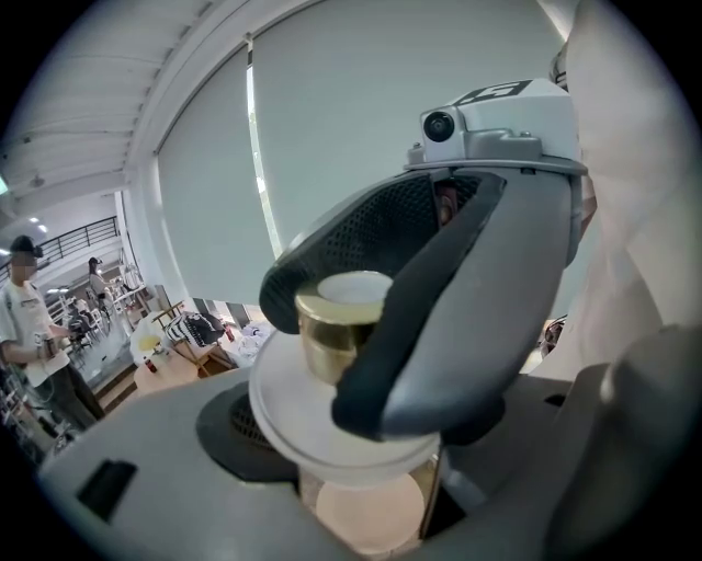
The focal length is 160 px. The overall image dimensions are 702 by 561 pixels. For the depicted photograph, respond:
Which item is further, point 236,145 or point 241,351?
point 241,351

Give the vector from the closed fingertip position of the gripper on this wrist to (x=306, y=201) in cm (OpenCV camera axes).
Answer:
(-22.2, -41.3, 60.3)

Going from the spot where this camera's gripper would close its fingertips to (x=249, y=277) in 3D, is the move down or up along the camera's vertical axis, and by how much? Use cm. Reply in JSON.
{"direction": "up", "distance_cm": 5.8}

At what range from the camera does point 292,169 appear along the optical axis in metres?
0.668

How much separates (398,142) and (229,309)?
5.865ft

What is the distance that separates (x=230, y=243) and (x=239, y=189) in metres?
0.369

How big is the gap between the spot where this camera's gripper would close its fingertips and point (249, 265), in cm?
108.3

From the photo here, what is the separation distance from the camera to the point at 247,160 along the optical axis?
69.8 cm

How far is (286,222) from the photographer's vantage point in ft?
2.579

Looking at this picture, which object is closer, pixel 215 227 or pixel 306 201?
pixel 306 201

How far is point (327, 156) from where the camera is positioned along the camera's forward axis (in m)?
0.607

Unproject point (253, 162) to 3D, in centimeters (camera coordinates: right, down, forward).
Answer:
(-52.3, -61.5, 69.5)

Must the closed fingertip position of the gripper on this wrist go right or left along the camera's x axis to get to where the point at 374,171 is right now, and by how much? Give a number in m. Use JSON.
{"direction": "right", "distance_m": 0.078}

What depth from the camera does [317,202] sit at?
2.301ft

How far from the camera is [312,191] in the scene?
68.7cm

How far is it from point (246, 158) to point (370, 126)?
0.676 meters

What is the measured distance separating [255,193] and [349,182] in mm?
530

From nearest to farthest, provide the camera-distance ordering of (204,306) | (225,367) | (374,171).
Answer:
(374,171) → (225,367) → (204,306)

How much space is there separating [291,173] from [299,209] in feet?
0.593

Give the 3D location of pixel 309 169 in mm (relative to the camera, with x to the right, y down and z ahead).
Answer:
(-192, -489, 650)

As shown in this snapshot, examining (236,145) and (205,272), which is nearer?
(236,145)

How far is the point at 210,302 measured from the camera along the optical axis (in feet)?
5.798

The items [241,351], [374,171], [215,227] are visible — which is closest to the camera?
[374,171]

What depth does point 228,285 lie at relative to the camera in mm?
1115

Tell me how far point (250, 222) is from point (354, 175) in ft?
2.103

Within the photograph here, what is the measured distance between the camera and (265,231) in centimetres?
82.6

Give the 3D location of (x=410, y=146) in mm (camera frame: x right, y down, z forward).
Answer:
(218, -499, 507)
